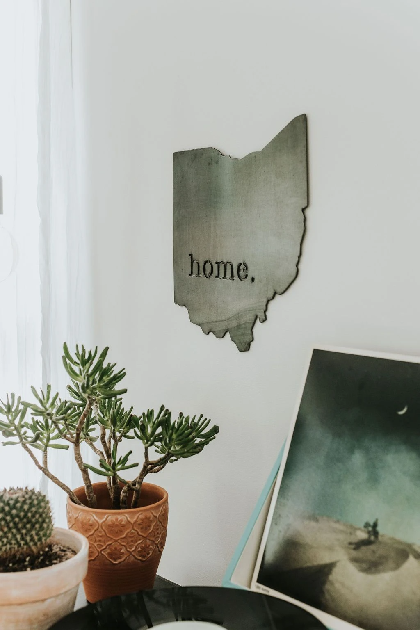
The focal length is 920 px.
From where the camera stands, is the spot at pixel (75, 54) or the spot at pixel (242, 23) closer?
I'd say the spot at pixel (242, 23).
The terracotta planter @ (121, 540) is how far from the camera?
About 1091 millimetres from the camera.
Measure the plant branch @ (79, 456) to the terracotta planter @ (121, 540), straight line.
Roughly 112 millimetres in a straight line.
